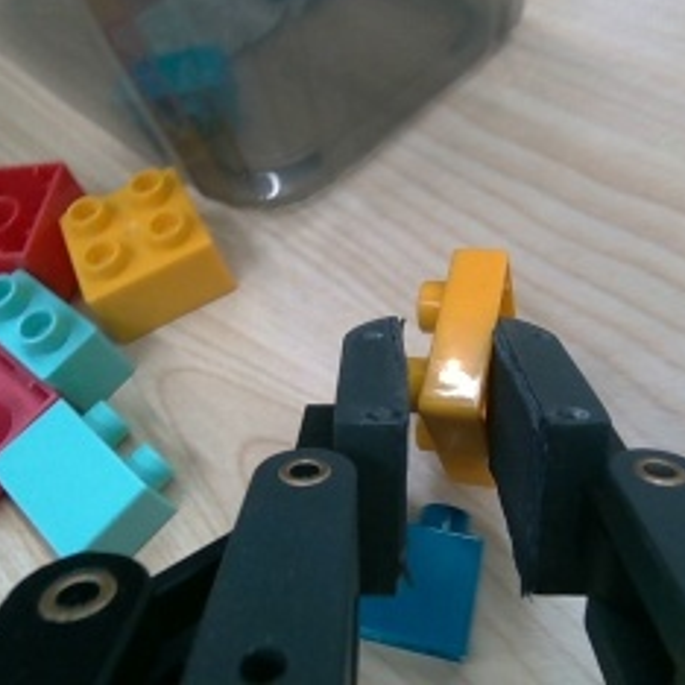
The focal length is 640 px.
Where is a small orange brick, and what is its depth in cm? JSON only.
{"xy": [466, 326], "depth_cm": 9.7}
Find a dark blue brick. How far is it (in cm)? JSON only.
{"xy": [428, 589], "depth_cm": 11.0}
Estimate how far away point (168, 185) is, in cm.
15.6
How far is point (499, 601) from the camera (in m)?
0.117
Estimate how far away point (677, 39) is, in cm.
19.5
